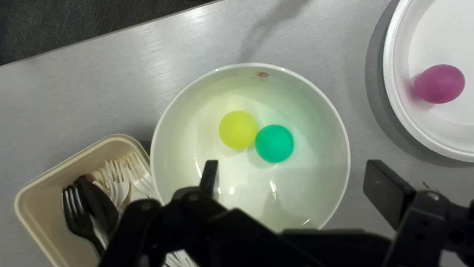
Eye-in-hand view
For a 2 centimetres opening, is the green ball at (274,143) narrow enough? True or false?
false

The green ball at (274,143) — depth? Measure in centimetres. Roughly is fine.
The green ball at (274,143) sits about 27 centimetres away.

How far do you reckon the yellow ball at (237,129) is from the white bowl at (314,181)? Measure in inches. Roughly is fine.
roughly 4 inches

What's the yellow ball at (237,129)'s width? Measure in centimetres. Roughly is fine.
Somewhere near 4 centimetres.

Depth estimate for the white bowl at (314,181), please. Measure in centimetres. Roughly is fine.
Roughly 27 centimetres from the viewpoint.

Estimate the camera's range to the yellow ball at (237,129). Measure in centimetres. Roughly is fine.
About 27 centimetres from the camera.

